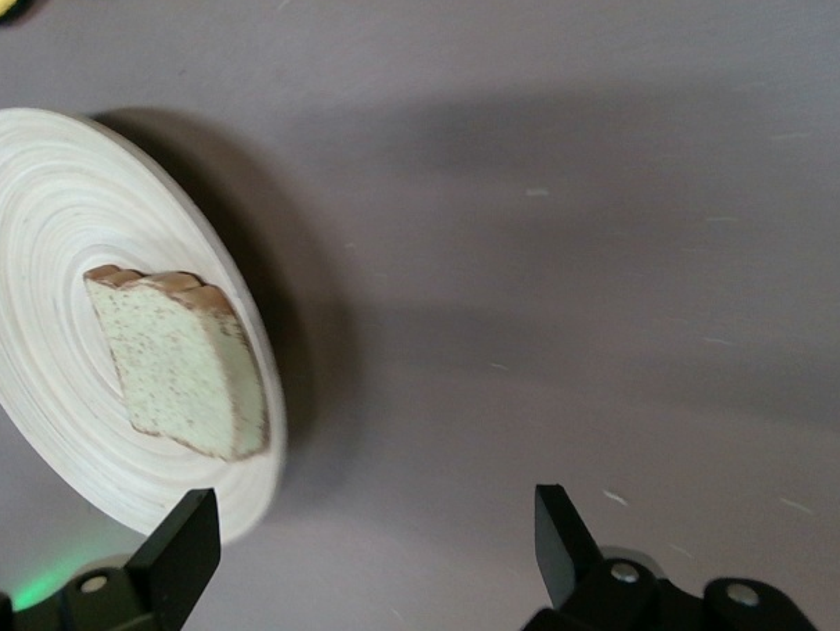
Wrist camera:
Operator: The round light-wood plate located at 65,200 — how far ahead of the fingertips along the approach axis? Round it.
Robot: 17 cm.
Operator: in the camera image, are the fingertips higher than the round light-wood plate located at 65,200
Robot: No.
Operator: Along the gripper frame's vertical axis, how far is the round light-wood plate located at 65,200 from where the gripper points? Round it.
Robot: Up by 10 cm.
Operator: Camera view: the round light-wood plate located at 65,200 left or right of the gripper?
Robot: Left.
